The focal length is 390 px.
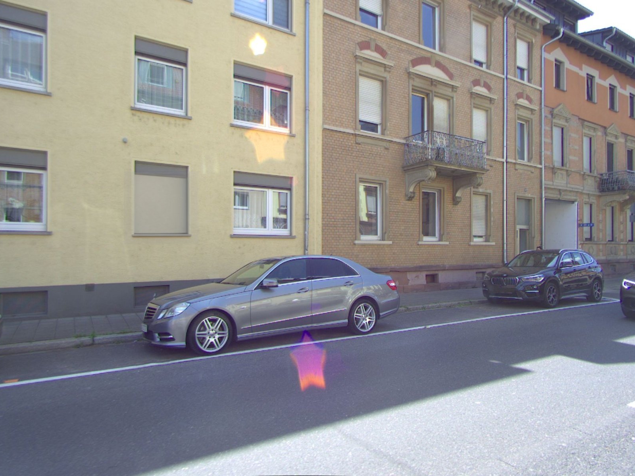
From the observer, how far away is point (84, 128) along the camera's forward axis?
27.1ft

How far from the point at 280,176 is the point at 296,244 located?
6.18 ft

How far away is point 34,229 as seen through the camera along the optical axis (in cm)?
770

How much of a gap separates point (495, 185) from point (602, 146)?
9.82 meters

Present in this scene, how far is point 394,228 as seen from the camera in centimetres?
1307

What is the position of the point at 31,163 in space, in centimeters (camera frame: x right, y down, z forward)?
(-585, -146, 781)

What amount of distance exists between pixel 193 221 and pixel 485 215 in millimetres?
11625

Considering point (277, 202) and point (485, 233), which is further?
point (485, 233)

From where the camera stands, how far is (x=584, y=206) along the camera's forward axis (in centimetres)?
2041

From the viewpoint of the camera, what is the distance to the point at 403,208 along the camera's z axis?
523 inches

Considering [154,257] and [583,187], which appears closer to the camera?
[154,257]

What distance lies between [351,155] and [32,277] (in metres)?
8.69

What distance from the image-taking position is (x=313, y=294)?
6705 millimetres

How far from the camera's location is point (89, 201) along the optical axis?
8.29 m

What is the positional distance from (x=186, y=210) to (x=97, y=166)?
2.11 metres

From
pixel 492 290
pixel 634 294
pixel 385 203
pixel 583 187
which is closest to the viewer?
pixel 634 294

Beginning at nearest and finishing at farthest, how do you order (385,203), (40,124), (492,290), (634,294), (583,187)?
(40,124)
(634,294)
(492,290)
(385,203)
(583,187)

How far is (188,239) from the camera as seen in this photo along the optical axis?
9.43 metres

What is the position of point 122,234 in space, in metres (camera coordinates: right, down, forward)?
(-4.39, -0.08, 8.63)

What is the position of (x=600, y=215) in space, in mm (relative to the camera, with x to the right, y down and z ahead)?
(14912, -1137, 21181)

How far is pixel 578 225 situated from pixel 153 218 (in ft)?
65.2

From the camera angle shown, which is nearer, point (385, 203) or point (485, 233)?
point (385, 203)

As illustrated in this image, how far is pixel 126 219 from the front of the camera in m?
8.68
